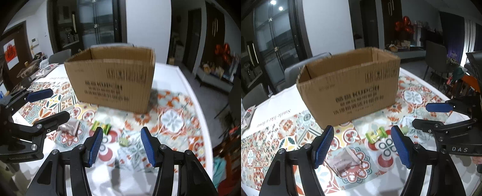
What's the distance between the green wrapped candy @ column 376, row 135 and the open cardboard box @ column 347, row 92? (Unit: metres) 0.118
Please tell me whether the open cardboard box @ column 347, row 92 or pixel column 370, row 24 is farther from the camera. pixel column 370, row 24
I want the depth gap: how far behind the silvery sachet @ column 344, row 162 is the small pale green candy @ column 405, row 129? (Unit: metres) 0.055
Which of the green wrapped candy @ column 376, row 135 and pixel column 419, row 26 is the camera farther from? pixel column 419, row 26
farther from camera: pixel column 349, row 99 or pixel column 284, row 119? pixel column 284, row 119
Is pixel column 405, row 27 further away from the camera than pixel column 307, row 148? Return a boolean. true
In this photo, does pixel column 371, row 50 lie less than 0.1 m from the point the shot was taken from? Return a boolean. false
